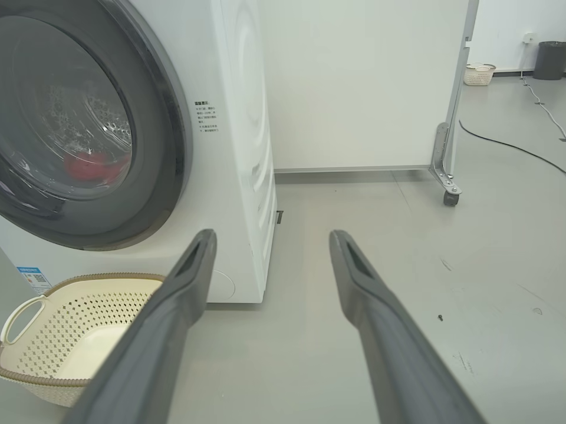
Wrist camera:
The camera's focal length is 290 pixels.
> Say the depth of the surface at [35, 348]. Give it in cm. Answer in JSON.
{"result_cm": 48.9}
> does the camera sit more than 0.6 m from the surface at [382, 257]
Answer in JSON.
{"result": true}
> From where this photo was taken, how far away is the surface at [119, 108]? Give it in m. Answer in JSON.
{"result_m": 0.438}
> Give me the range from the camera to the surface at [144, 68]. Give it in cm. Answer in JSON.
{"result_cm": 36.5}
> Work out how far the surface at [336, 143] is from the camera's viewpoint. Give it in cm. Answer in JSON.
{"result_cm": 102.8}
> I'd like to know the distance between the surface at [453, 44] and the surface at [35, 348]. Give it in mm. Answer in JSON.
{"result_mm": 1254}
